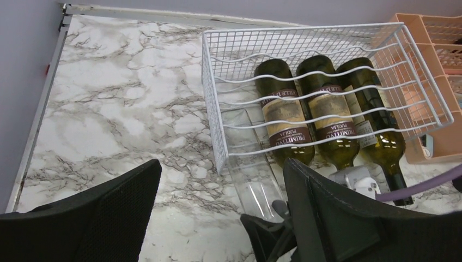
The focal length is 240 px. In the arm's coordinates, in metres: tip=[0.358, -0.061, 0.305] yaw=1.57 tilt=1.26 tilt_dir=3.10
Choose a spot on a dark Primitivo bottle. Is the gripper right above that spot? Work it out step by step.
Dark Primitivo bottle: pixel (286, 134)
Spot straight below the gripper: (205, 207)
Error right in the image ≈ 0.128 m
Error up in the image ≈ 0.112 m
Image right, in the arm's axes = (cos(yaw), sin(yaw)) = (cos(1.57), sin(1.57)) = (0.001, 1.000)
Image up, in the arm's axes = (-sin(yaw), cos(yaw)) = (-1.000, 0.001)
Move = error right × image right + error up × image up = 0.128 × (0.001, 1.000) + 0.112 × (-1.000, 0.001) = (-0.112, 0.128) m
Goal = tip + move = (0.358, -0.061) + (-0.112, 0.128) = (0.246, 0.067) m
Distance to move = √((-0.112)² + 0.128²) = 0.170 m
Lined up (within 0.02 m)? 0.170 ≥ 0.02, so no
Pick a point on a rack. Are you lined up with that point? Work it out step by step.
Rack: pixel (236, 49)
Spot straight below the gripper: (205, 207)
Error right in the image ≈ 0.057 m
Error up in the image ≈ 0.344 m
Image right, in the arm's axes = (cos(yaw), sin(yaw)) = (cos(1.57), sin(1.57)) = (0.001, 1.000)
Image up, in the arm's axes = (-sin(yaw), cos(yaw)) = (-1.000, 0.001)
Move = error right × image right + error up × image up = 0.057 × (0.001, 1.000) + 0.344 × (-1.000, 0.001) = (-0.344, 0.057) m
Goal = tip + move = (0.358, -0.061) + (-0.344, 0.057) = (0.014, -0.004) m
Distance to move = √((-0.344)² + 0.057²) = 0.349 m
Lined up (within 0.02 m)? 0.349 ≥ 0.02, so no
